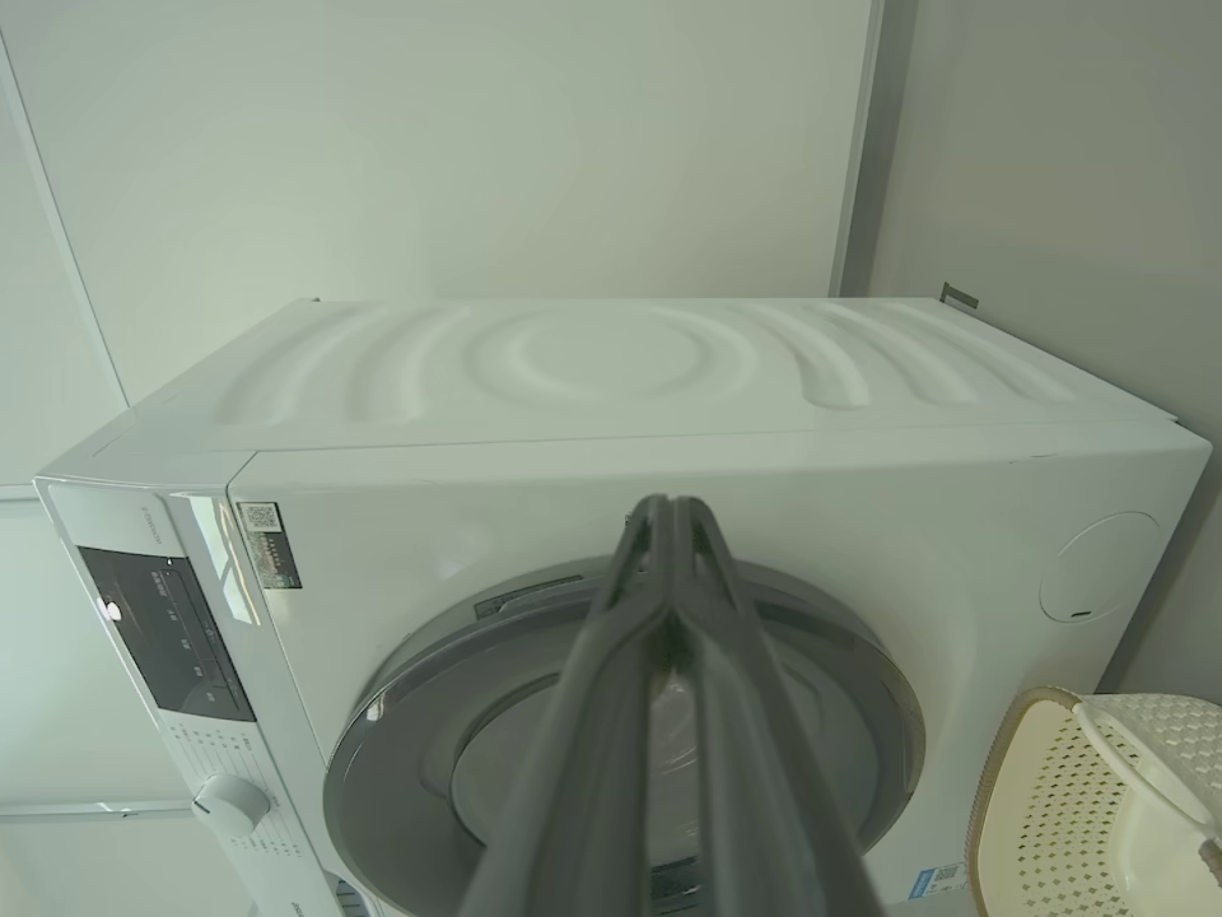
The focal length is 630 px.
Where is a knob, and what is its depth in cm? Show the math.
Location: (228, 804)
Opposite edges: (203, 784), (257, 825)
Span in pixels = sqrt((257 - 203)^2 + (825 - 784)^2) = 68 px
True span: about 5.2 cm
Distance = focal length * true span / span in pixels = 630 * 5.2 / 68 = 48.2 cm
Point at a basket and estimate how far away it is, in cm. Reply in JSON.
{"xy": [1185, 781], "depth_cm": 38.8}
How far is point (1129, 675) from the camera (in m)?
0.523
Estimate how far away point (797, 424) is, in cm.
45.4
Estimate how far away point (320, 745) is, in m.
0.444
